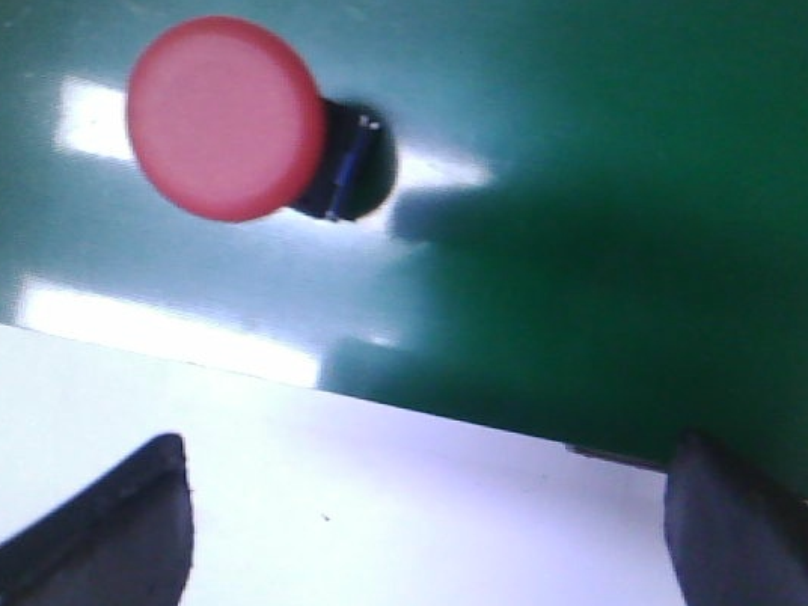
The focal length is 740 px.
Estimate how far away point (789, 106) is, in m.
0.21
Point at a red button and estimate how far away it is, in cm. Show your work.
Position in the image: (226, 112)
Edge pixels: (188, 21), (262, 214)
Apparent size = sqrt((262 - 188)**2 + (214 - 21)**2) = 207 px
Actual size ~ 3.8 cm
Distance from the camera = focal length * actual size / apparent size = 740 * 3.8 / 207 = 13.6 cm
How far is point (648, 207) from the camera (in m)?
0.21
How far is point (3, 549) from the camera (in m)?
0.08
